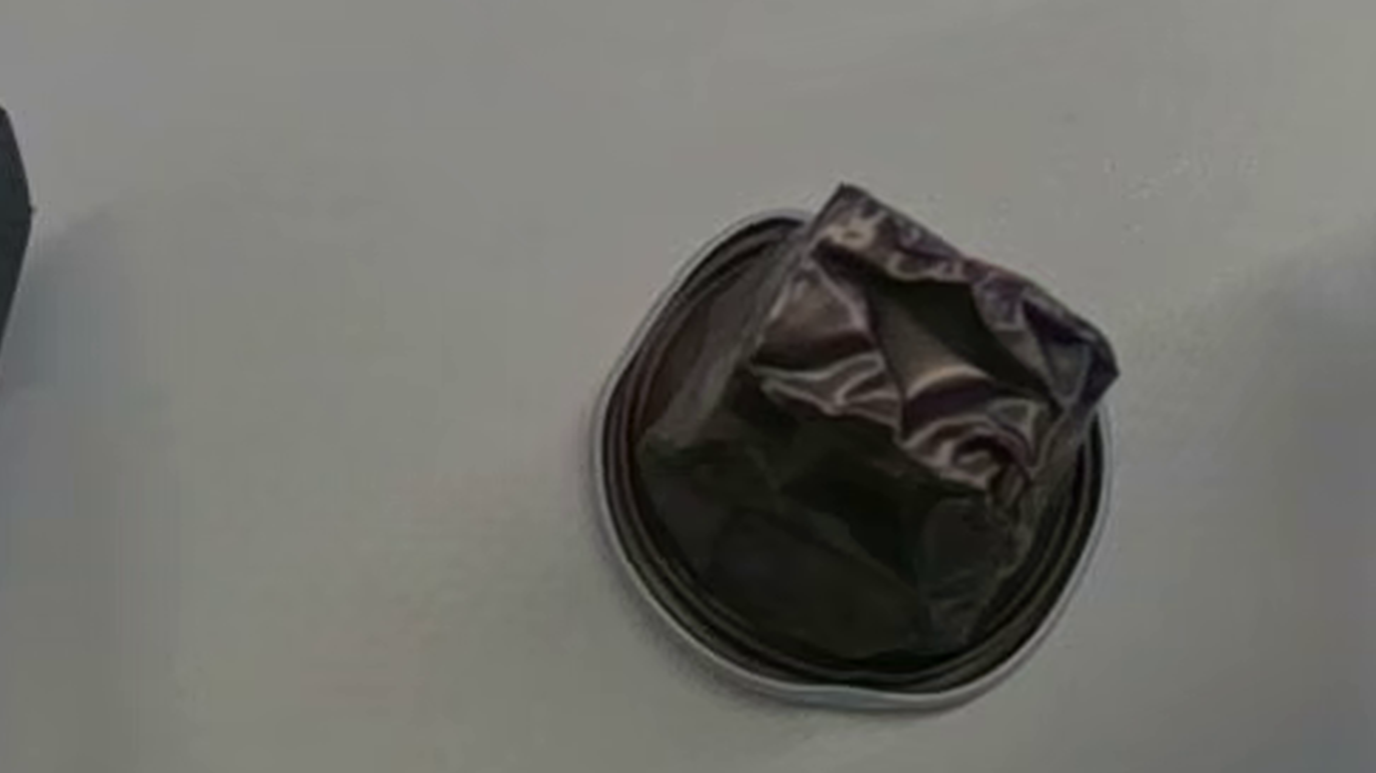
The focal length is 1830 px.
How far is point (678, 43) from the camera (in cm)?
14.2
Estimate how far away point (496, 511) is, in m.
0.129
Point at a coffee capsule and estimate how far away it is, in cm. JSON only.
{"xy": [859, 445], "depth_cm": 10.6}
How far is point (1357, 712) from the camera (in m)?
0.126
